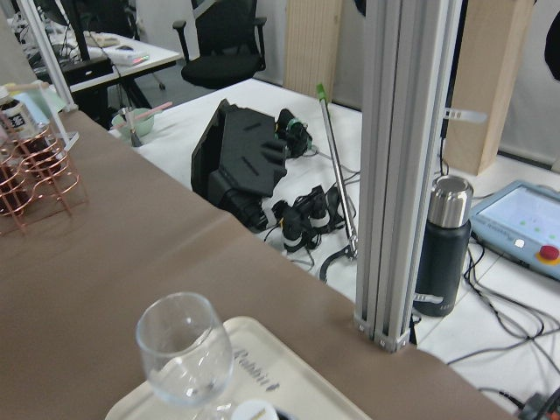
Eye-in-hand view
Query: Estimate depth: the spot at pixel (38, 263). In mm, please.
Result: 701 mm.
Query: Let me know the depth of the spot at pixel (73, 128). In mm, please.
Result: 1159 mm.
Query: What distance separates the spot at pixel (56, 211) from the camera? In mm, please.
Result: 825 mm.
Query: Not the pixel distance, the real one: how far is the spot at pixel (294, 45) from the spot at pixel (480, 400)? In mm, please.
Result: 2544 mm.
Query: Checking: how far is the spot at pixel (294, 45) from my camera right now? In mm, please.
Result: 2643 mm.
